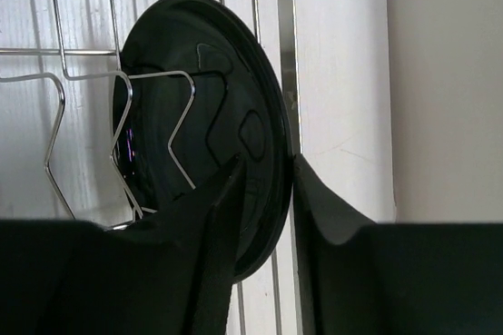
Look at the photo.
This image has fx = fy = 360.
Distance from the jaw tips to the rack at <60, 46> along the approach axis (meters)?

0.08 m from the fingertips.

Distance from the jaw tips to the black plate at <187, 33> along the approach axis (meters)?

0.06 m from the fingertips.

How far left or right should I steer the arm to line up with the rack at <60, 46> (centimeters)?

Close to 12 cm to the left.

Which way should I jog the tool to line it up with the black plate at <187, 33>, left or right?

Left, I think.

